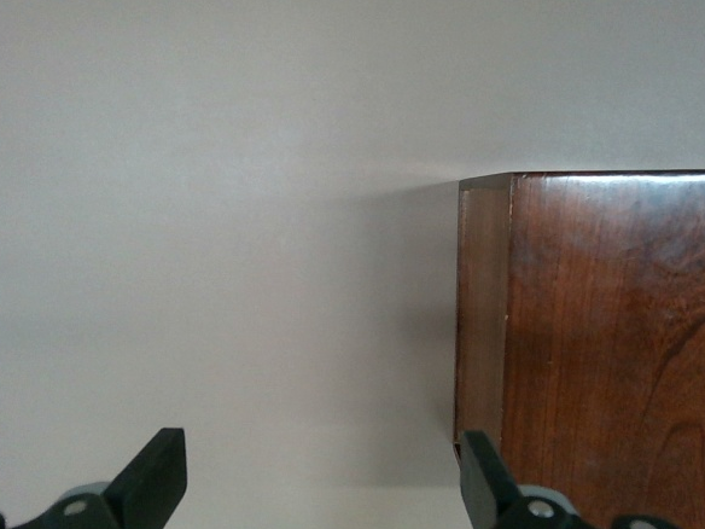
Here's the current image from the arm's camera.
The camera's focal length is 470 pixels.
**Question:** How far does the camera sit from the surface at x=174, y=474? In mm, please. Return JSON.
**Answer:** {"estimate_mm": 141}

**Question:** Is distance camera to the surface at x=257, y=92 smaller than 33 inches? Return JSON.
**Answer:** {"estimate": true}

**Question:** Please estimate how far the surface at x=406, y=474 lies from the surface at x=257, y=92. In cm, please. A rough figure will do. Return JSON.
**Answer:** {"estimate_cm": 53}

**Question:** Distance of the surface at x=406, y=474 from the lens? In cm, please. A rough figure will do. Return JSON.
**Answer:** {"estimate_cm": 62}

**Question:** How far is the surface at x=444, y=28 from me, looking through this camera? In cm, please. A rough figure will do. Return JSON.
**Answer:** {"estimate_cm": 55}

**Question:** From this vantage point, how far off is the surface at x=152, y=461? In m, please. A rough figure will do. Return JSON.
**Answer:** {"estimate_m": 0.13}

